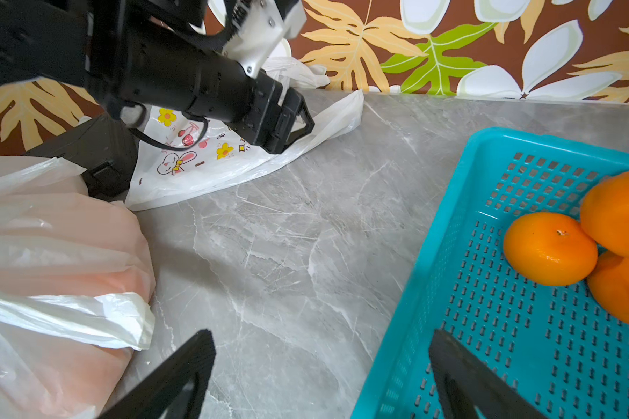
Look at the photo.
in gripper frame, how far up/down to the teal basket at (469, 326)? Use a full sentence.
The TCP, moving up or down in the end effector's frame to center on the teal basket at (469, 326), needs to go 136 mm down.
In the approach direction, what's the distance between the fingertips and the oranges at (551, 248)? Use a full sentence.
Moving straight along its axis, the tool tip reaches the level of the oranges at (551, 248) after 136 mm.
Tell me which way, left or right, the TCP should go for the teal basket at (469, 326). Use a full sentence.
Relative to my fingers, the teal basket at (469, 326) is on my right.
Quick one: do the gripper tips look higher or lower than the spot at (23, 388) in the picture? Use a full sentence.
The gripper tips are higher in the picture.
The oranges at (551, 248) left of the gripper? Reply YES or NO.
NO.
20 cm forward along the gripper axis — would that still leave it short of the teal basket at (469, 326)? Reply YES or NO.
NO.
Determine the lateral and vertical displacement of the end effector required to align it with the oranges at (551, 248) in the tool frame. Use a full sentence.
The sideways and vertical offset from the gripper's axis to the oranges at (551, 248) is 233 mm right and 52 mm down.
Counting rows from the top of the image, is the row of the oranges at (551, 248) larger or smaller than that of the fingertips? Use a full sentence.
The row number is smaller for the oranges at (551, 248).
